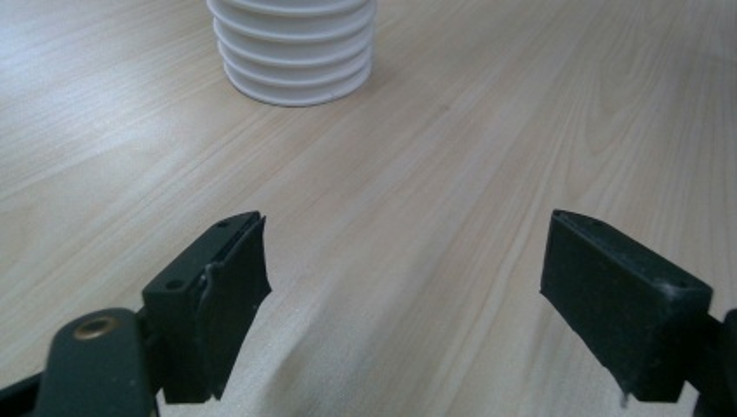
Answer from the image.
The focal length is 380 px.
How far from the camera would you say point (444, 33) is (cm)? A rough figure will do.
27 cm.
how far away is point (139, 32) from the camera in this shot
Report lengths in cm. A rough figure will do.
24 cm.
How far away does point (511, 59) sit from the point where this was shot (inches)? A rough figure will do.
10 in.
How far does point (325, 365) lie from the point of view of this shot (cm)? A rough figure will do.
12 cm.
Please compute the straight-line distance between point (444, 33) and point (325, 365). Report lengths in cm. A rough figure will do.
24 cm.
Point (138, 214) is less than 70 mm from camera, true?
No.
